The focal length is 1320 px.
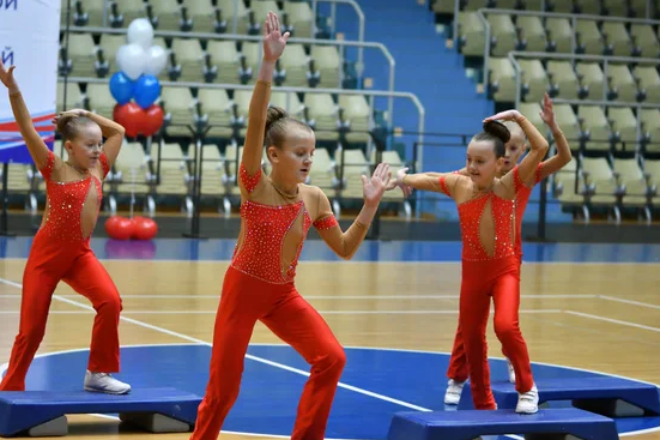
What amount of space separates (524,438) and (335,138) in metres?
12.6

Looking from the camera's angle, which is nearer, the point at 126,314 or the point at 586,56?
the point at 126,314

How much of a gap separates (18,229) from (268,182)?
11562mm

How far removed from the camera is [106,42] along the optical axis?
18319 millimetres

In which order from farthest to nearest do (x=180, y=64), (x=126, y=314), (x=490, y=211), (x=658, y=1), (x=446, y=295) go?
(x=658, y=1) > (x=180, y=64) > (x=446, y=295) > (x=126, y=314) > (x=490, y=211)

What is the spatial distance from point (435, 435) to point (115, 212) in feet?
37.5

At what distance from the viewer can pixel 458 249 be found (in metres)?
16.9

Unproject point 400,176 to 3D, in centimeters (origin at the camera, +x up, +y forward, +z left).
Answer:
(21, 646, -35)

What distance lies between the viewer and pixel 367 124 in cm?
1895

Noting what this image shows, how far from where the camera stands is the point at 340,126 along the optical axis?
739 inches

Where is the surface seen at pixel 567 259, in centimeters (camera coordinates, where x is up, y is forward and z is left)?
(-48, 1599, -288)

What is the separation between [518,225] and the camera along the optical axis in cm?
709

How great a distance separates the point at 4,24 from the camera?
13633 mm

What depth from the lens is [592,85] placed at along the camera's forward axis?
21.6m

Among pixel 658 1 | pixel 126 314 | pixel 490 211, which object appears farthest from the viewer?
pixel 658 1

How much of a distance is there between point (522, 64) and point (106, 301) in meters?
15.5

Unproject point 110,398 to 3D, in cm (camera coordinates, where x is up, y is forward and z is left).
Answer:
(-84, 616, 103)

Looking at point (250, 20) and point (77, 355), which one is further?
point (250, 20)

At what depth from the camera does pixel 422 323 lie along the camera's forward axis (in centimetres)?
1048

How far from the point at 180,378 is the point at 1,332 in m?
1.96

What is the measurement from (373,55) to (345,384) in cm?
1432

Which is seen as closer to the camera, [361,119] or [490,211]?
[490,211]

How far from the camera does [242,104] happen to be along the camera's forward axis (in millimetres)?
18533
